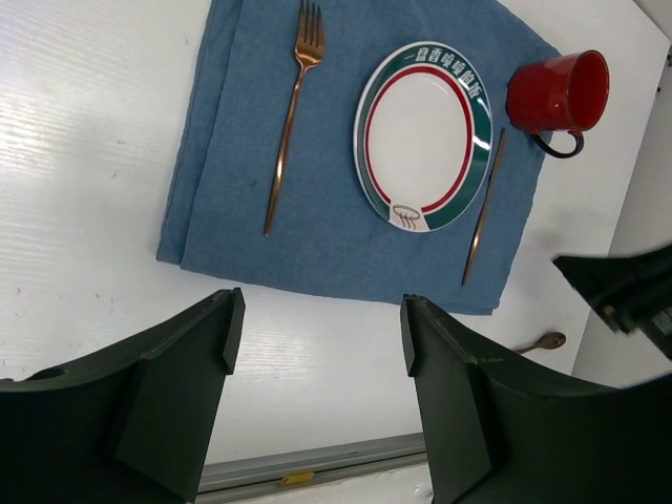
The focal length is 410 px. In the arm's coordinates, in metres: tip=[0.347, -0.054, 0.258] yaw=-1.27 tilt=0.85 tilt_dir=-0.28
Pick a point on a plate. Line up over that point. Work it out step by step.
Plate: at (423, 120)
Spot straight below the gripper: (179, 226)
Error right in the picture ≈ 0.264 m
Error up in the picture ≈ 0.103 m
Picture right, in the arm's axes = (cos(yaw), sin(yaw)) = (cos(-1.27), sin(-1.27)) = (0.296, -0.955)
Picture up, in the arm's axes = (-sin(yaw), cos(yaw)) = (0.955, 0.296)
Move = error right × picture right + error up × picture up = 0.264 × (0.296, -0.955) + 0.103 × (0.955, 0.296) = (0.177, -0.222) m
Goal = tip + move = (0.347, -0.054) + (0.177, -0.222) = (0.524, -0.276) m
Length of the move = √(0.177² + (-0.222)²) = 0.284 m
Lined up already (within 0.02 m)? 0.284 ≥ 0.02, so no
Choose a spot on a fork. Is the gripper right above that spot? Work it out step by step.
Fork: at (309, 49)
Spot straight below the gripper: (179, 226)
Error right in the picture ≈ 0.118 m
Error up in the picture ≈ 0.153 m
Picture right, in the arm's axes = (cos(yaw), sin(yaw)) = (cos(-1.27), sin(-1.27)) = (0.296, -0.955)
Picture up, in the arm's axes = (-sin(yaw), cos(yaw)) = (0.955, 0.296)
Move = error right × picture right + error up × picture up = 0.118 × (0.296, -0.955) + 0.153 × (0.955, 0.296) = (0.181, -0.067) m
Goal = tip + move = (0.347, -0.054) + (0.181, -0.067) = (0.528, -0.121) m
Length of the move = √(0.181² + (-0.067)²) = 0.193 m
Lined up (within 0.02 m)? 0.193 ≥ 0.02, so no
